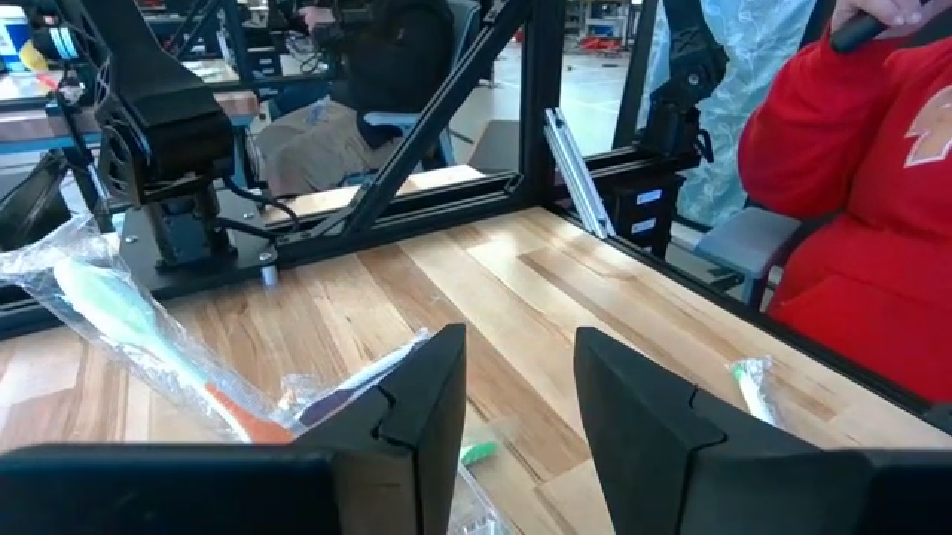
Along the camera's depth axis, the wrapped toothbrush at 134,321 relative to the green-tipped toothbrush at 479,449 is closer.
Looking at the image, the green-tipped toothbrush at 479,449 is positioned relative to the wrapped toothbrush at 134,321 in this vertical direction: down.
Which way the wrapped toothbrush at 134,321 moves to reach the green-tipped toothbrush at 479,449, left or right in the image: right.
